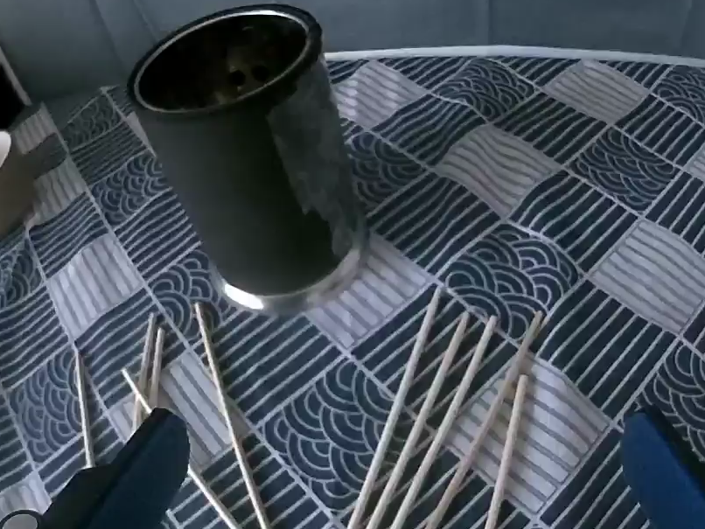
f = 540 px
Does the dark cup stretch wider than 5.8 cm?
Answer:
yes
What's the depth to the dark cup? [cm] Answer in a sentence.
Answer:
The camera sees the dark cup at a depth of 24.4 cm.
